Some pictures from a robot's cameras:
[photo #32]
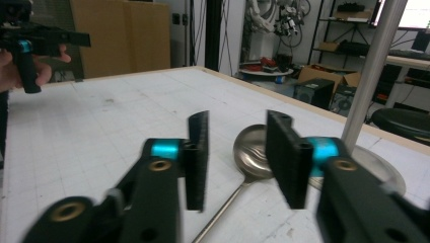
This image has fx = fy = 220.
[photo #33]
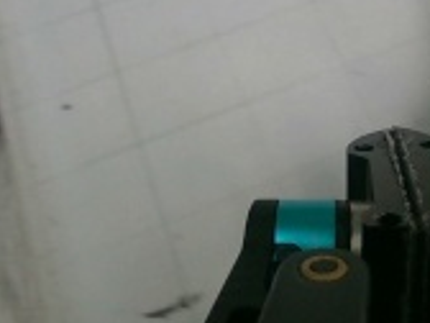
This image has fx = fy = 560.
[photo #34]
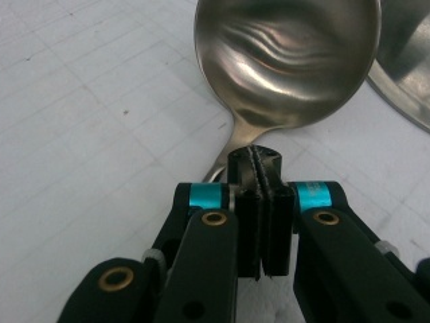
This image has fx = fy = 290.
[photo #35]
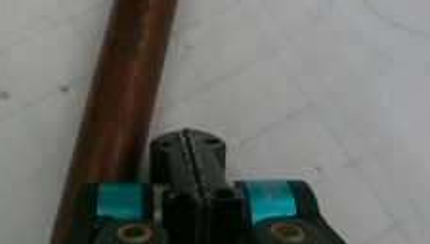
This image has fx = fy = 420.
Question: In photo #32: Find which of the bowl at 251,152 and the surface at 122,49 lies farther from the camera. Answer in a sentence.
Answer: From the camera's viewpoint, the farther of the bowl at 251,152 and the surface at 122,49 is the surface at 122,49.

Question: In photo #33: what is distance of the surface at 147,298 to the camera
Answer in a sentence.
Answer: The estimated depth of the surface at 147,298 from the camera is 11.2 centimetres.

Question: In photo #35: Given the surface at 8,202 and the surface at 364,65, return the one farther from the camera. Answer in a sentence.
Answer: Of the surface at 8,202 and the surface at 364,65, the one sitting further away is the surface at 364,65.

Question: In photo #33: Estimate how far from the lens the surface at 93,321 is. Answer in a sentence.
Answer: The camera sees the surface at 93,321 at a depth of 11.2 centimetres.

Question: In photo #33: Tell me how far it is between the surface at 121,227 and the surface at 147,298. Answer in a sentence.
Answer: The surface at 147,298 lies at a distance from the surface at 121,227 of about 1.6 centimetres.

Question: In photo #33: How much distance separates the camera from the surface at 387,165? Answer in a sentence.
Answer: Along the camera's viewing axis, the surface at 387,165 is 8.3 centimetres out.

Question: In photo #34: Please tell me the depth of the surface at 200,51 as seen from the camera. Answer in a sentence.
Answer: The distance between the lens and the surface at 200,51 is 10.8 centimetres.

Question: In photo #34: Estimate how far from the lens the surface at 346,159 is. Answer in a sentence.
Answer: Measured from the camera, the surface at 346,159 is 11.7 centimetres away.

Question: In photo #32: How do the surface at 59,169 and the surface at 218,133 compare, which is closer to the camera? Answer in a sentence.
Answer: Of the surface at 59,169 and the surface at 218,133, the camera is closer to the surface at 59,169.

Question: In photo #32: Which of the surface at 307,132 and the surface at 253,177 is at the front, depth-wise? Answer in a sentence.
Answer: The surface at 307,132 and the surface at 253,177 differ in depth, and the closer of them is the surface at 253,177.

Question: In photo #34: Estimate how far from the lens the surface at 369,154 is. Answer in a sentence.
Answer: From the lens, the surface at 369,154 is about 11.8 centimetres away.

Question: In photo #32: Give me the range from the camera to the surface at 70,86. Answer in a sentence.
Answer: The distance from the camera to the surface at 70,86 is 56.5 centimetres.

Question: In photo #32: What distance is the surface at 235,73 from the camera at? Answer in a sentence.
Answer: Seen from the camera, the surface at 235,73 lies at a depth of 266.9 centimetres.

